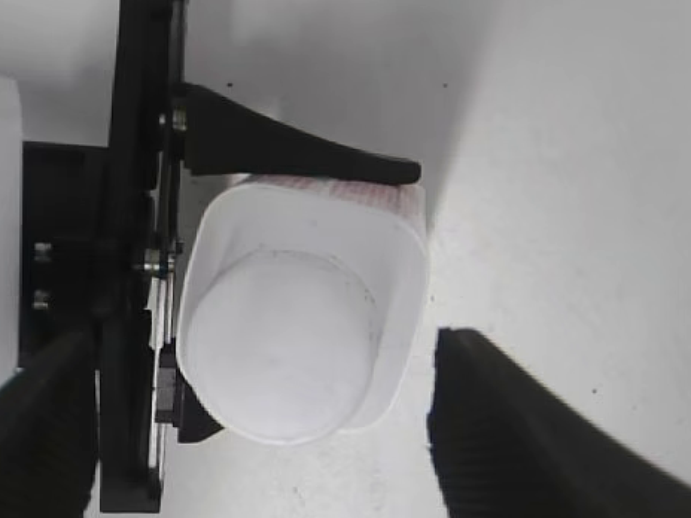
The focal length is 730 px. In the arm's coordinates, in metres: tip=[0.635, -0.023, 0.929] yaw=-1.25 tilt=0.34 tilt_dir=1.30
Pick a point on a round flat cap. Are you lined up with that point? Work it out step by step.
Round flat cap: pixel (285, 328)
Where the gripper would land: (299, 330)
Gap right in the image: about -0.003 m
Gap up in the image: about 0.000 m
Image right, in the arm's axes = (cos(yaw), sin(yaw)) = (cos(-1.25), sin(-1.25)) = (0.315, -0.949)
Image up, in the arm's axes = (-sin(yaw), cos(yaw)) = (0.949, 0.315)
Move = gap right * image right + gap up * image up = -0.003 * (0.315, -0.949) + 0.000 * (0.949, 0.315) = (-0.001, 0.003) m
Goal = tip + move = (0.635, -0.023) + (-0.001, 0.003) = (0.634, -0.020) m
Length of the move = sqrt((-0.001)^2 + 0.003^2) = 0.003 m
Lined up (within 0.02 m)? 0.003 < 0.02, so yes
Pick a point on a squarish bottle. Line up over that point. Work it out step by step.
Squarish bottle: pixel (381, 238)
Where the gripper would land: (299, 330)
Gap right in the image: about 0.013 m
Gap up in the image: about 0.013 m
Image right, in the arm's axes = (cos(yaw), sin(yaw)) = (cos(-1.25), sin(-1.25)) = (0.315, -0.949)
Image up, in the arm's axes = (-sin(yaw), cos(yaw)) = (0.949, 0.315)
Move = gap right * image right + gap up * image up = 0.013 * (0.315, -0.949) + 0.013 * (0.949, 0.315) = (0.016, -0.008) m
Goal = tip + move = (0.635, -0.023) + (0.016, -0.008) = (0.651, -0.031) m
Length of the move = sqrt(0.016^2 + (-0.008)^2) = 0.018 m
Lined up already (within 0.02 m)? 0.018 < 0.02, so yes
